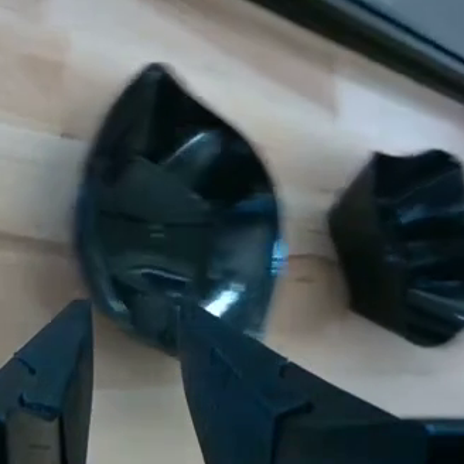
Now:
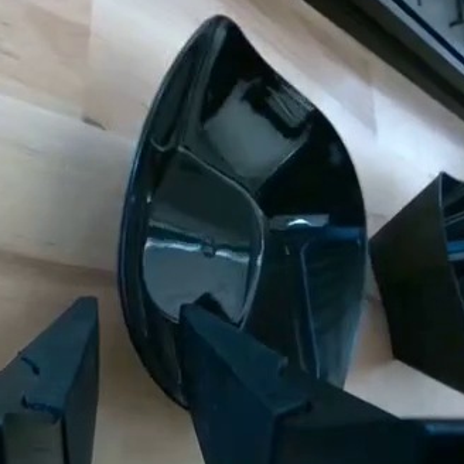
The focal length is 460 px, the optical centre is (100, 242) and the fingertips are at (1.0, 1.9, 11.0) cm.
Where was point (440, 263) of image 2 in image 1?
[374, 232]
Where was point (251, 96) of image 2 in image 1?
[182, 120]
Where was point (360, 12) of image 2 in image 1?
[324, 15]
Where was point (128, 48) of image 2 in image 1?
[97, 76]
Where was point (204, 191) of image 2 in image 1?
[150, 187]
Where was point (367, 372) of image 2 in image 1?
[322, 324]
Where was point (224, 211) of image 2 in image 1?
[167, 199]
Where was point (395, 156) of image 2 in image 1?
[357, 134]
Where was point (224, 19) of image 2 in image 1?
[159, 65]
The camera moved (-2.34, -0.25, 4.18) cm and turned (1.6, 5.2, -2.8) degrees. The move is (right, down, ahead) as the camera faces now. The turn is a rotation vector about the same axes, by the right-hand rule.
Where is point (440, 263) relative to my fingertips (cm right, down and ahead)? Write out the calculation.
Match in image 1: (374, 232)
Lens distortion: small
Without the rotation = (374, 232) rotated by (-1.6, -5.2, 2.8) degrees = (320, 257)
Shift in x = 320 - 440 = -120 px
Pixels from centre = 320 - 100 = 220 px
Depth = (focal length · move right - pixels from centre · move ahead) / shift = (460 · (-2.34) - 220 · 4.18) / (-120) = (-1076.4 - 919.6) / (-120) = -1996 / (-120) = 16.6 cm
Right of the camera ≈ 12.4 cm
Down from the camera ≈ 0.8 cm
From the fingertips = (right, down, depth) - fingertips = (12.4, 0.8, 16.6) - (1.0, 1.9, 11.0) = (11.4, -1.1, 5.6) cm
Would the fingertips close on that exact spot? no
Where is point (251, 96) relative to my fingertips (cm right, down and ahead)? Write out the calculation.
Match in image 1: (182, 120)
Lens distortion: small
Without the rotation = (182, 120) rotated by (-1.6, -5.2, 2.8) degrees = (145, 138)
Shift in x = 145 - 251 = -106 px
Pixels from centre = 145 - 100 = 45 px
Depth = (focal length · move right - pixels from centre · move ahead) / shift = (460 · (-2.34) - 45 · 4.18) / (-106) = (-1076.4 - 188.1) / (-106) = -1264.5 / (-106) = 11.9 cm
Right of the camera = (x - centre x) · depth / focal length = (251 - 100) · 11.9 / 460 = 3.9 cm
Down from the camera = (y - centre y) · depth / focal length = (96 - 242) · 11.9 / 460 = -3.8 cm
From the fingertips = (right, down, depth) - fingertips = (3.9, -3.8, 11.9) - (1.0, 1.9, 11.0) = (2.9, -5.7, 0.9) cm
Would the fingertips close on that exact spot? no
